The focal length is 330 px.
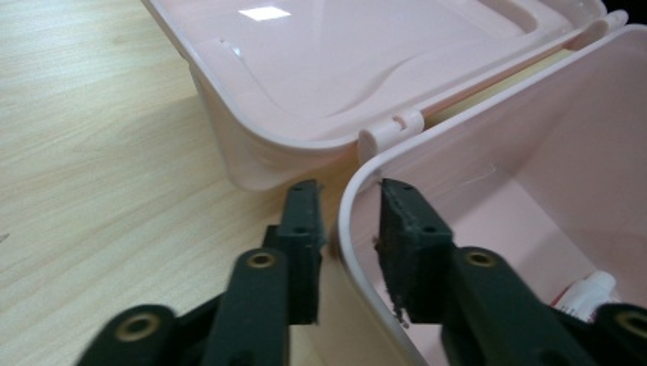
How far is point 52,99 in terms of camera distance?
222mm

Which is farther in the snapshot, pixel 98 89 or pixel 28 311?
pixel 98 89

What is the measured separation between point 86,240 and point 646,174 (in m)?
0.337

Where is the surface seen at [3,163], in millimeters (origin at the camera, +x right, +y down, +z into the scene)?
(-192, -12, 197)

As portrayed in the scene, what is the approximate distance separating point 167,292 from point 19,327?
0.222 feet

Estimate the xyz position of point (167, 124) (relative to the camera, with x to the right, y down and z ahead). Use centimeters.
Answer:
(-11.0, -4.2, 23.2)

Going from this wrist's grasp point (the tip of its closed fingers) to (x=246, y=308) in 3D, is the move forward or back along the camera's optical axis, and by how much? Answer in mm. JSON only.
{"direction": "back", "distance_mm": 57}

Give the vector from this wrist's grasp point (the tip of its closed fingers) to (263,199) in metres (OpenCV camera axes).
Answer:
(-0.050, 0.003, 0.107)

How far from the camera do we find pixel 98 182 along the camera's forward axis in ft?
0.668

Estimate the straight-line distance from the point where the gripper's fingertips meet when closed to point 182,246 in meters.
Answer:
0.129

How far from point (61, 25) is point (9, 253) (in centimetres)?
17.9

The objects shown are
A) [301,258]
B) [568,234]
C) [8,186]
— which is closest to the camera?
[301,258]

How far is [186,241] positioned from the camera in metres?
0.199

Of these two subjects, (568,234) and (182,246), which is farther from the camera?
(568,234)

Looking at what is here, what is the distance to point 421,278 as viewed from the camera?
75 mm

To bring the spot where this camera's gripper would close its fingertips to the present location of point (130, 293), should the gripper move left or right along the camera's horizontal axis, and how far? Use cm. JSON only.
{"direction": "left", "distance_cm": 11.5}

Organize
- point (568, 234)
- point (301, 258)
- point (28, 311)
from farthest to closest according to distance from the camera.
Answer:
1. point (568, 234)
2. point (28, 311)
3. point (301, 258)

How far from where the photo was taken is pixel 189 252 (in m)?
0.196

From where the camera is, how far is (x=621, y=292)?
0.755 feet

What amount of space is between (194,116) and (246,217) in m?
0.087

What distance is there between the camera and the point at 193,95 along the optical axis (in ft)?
0.813

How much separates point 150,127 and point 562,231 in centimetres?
31.1

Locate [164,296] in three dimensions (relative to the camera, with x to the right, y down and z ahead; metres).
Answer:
(-0.089, 0.063, 0.183)

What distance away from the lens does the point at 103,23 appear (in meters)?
0.261

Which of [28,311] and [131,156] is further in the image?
[131,156]

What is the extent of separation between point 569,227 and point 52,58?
400 mm

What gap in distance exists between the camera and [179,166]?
0.219m
